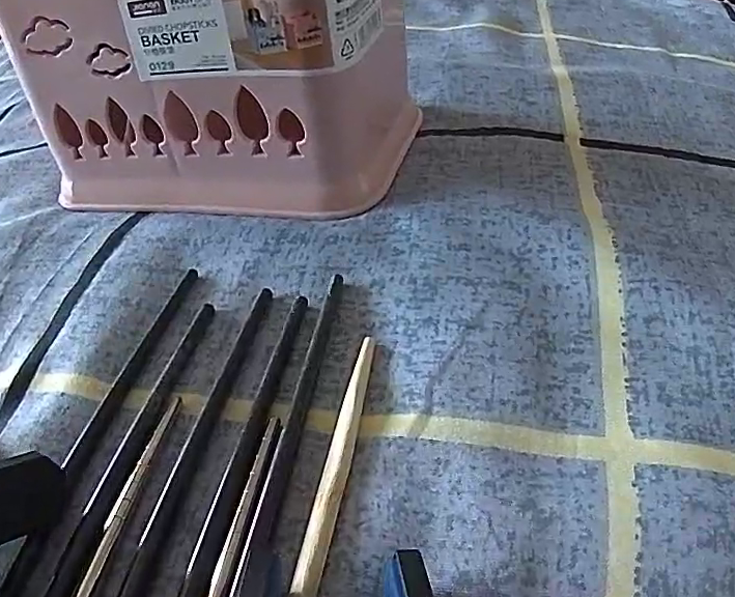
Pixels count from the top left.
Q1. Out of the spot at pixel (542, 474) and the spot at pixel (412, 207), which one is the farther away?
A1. spot at pixel (412, 207)

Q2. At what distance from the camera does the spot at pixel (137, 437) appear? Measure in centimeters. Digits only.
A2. 15.3

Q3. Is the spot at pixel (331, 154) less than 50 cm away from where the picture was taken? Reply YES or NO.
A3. YES

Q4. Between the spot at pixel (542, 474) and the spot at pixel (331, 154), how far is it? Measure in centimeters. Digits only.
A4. 12.9

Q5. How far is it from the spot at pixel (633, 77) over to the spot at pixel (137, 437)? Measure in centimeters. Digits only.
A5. 29.7

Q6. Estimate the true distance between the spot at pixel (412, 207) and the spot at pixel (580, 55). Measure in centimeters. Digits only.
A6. 19.2

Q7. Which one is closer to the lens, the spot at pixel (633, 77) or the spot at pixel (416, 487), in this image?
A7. spot at pixel (416, 487)

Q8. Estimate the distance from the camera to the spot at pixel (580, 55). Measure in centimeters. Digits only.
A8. 33.5

